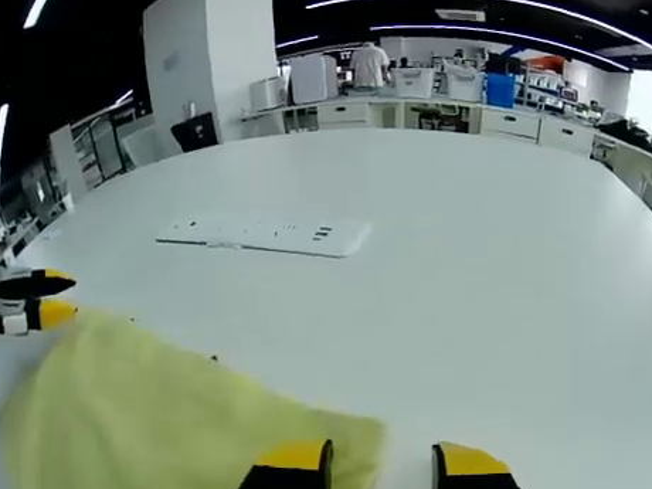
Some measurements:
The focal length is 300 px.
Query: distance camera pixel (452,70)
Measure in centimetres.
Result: Approx. 168.7 cm.
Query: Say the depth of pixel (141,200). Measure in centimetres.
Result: Approx. 61.9 cm.
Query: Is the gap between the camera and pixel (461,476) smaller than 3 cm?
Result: No.
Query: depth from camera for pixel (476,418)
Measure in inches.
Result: Approx. 4.5 in.
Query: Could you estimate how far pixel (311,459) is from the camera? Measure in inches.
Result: Approx. 3.1 in.
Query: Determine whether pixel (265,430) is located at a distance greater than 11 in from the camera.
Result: No.
